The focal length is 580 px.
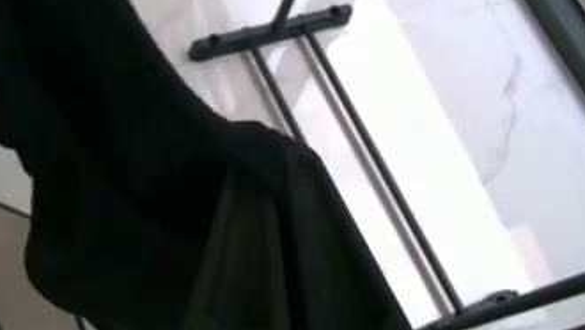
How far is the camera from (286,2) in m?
1.21

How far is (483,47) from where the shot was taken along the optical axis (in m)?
1.48

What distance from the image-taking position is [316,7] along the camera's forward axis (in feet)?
4.54

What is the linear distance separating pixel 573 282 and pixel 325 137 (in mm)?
581

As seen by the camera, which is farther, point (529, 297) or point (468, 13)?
point (468, 13)

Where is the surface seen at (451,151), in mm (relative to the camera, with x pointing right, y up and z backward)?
(346, 29, -1322)

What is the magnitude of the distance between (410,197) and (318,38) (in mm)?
422

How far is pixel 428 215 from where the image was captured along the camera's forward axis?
4.065 feet

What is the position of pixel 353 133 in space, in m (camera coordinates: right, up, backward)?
(0.128, 0.067, -1.272)

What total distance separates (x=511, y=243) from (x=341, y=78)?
506 mm

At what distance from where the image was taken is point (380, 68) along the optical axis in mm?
1364

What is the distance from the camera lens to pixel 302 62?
4.303 ft

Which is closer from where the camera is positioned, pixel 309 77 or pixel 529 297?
pixel 529 297

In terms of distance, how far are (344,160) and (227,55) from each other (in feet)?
1.12

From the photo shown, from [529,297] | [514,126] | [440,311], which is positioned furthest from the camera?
[514,126]

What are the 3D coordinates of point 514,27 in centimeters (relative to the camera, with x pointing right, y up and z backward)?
(56.1, 35.0, -153.6)

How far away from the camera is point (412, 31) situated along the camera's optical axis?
1438 mm

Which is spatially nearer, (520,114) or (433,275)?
(433,275)

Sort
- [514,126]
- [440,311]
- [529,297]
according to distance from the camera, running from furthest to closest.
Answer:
[514,126] > [440,311] > [529,297]

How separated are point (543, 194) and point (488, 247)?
0.21m

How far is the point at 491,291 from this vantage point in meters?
1.21

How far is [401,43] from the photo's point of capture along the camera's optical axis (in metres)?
1.41

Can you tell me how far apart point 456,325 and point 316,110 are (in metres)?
0.52
